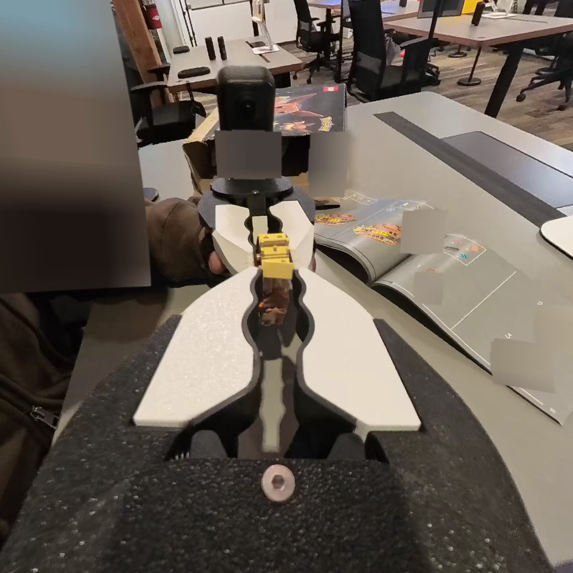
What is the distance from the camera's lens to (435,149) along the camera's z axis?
53.0cm

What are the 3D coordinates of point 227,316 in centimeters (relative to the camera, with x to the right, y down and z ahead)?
(-2.1, 1.1, 9.4)

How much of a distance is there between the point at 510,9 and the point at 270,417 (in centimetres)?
596.9

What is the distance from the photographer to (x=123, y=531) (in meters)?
0.043

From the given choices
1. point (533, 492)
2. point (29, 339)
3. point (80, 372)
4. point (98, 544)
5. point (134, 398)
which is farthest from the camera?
point (80, 372)

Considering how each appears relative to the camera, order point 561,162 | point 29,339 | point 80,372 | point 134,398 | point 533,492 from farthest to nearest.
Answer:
point 561,162 > point 80,372 > point 29,339 > point 533,492 > point 134,398

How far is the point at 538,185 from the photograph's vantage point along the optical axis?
1.392 feet

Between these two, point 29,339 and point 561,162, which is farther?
point 561,162

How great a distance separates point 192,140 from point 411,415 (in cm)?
51.1

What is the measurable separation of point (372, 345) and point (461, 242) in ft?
0.999

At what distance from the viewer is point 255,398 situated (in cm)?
7.4

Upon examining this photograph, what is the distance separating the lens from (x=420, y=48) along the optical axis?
186.0 cm

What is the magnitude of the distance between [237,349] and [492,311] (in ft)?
0.951

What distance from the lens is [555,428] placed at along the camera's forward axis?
21.5cm

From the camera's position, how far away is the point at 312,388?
7.2cm

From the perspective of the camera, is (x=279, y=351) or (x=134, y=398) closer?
(x=134, y=398)

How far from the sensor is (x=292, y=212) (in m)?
0.217

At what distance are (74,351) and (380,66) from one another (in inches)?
95.70

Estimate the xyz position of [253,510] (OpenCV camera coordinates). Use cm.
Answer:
(-0.6, 3.8, 4.6)

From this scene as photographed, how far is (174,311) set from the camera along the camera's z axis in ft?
1.059

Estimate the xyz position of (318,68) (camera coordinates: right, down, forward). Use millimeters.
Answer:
(456, -3253, 4236)

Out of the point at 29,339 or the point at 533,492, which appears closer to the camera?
the point at 533,492

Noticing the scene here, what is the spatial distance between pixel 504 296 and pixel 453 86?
4.092 meters
